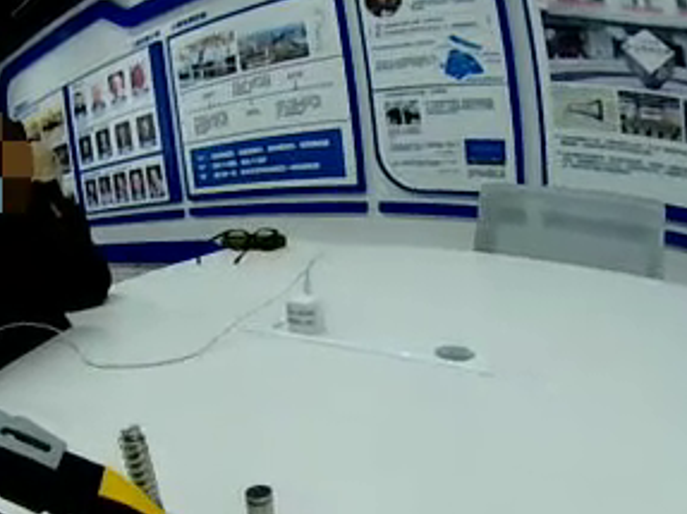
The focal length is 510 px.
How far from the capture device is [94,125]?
10.897 ft

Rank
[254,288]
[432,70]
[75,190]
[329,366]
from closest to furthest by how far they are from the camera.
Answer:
[329,366]
[254,288]
[432,70]
[75,190]

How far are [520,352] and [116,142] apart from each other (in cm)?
338.1

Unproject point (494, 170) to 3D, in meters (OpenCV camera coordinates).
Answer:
(0.661, -0.399, 2.127)

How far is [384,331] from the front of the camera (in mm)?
561

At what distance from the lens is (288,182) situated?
266.2 cm

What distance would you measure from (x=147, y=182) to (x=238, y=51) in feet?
3.742

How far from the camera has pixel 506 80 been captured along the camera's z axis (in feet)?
6.579

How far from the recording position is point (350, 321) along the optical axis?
1.981 ft

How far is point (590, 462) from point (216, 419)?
282 millimetres

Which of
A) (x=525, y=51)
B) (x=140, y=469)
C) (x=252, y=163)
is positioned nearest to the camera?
(x=140, y=469)

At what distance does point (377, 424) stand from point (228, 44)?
8.875 ft

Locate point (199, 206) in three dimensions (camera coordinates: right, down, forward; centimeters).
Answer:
(-85.7, -32.7, 300.3)

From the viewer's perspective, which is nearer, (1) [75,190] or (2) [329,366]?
(2) [329,366]

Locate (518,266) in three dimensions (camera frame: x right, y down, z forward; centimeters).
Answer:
(33.6, 0.3, 93.4)

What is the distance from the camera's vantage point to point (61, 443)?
7.98 inches

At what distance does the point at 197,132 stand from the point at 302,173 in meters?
0.757

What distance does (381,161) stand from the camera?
2.382 m

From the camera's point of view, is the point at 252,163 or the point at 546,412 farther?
the point at 252,163

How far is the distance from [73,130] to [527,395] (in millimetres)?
3927

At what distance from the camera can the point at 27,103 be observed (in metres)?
3.691

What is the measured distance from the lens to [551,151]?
6.504 ft

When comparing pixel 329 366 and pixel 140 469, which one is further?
pixel 329 366
